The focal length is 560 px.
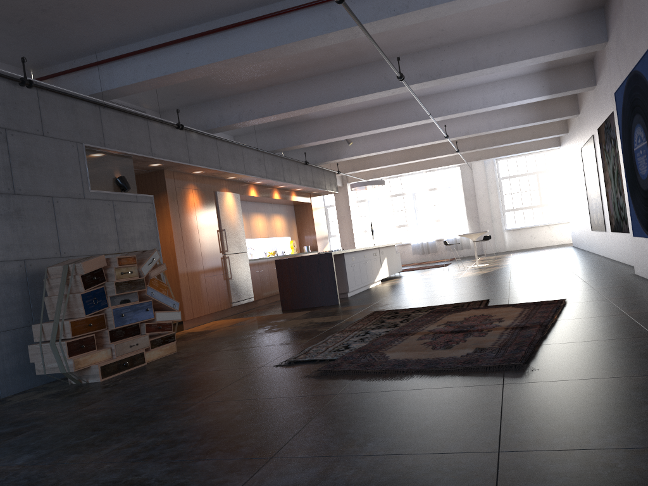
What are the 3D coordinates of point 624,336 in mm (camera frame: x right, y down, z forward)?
(2159, 638, 4377)

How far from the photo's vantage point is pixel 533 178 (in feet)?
73.5

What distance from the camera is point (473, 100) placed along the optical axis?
11.6 metres

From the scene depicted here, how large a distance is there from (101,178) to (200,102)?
3.33 m

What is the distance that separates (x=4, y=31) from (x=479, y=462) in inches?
272

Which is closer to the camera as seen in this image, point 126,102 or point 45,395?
point 45,395

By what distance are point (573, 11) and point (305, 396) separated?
23.7 feet

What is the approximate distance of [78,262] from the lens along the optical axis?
574 cm

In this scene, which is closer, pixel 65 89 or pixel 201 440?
pixel 201 440

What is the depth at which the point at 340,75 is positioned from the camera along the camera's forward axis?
940cm

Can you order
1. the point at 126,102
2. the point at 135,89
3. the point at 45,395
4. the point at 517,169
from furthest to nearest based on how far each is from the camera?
the point at 517,169, the point at 126,102, the point at 135,89, the point at 45,395

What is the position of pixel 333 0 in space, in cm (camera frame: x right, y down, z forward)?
(-17, -288, 633)

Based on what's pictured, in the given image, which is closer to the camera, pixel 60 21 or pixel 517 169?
pixel 60 21

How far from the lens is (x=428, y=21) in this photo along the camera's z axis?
7811mm

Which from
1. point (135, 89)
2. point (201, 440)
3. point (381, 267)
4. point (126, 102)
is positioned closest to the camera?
point (201, 440)

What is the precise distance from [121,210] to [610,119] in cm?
826

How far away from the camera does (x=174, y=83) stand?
7421 mm

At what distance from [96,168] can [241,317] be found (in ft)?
12.9

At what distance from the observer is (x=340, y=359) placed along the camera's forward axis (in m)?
4.87

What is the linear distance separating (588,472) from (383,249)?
1262 centimetres

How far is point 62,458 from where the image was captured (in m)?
3.25

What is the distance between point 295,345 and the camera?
6.17 m

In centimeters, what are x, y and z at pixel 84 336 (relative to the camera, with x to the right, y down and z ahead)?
(-268, 82, 569)
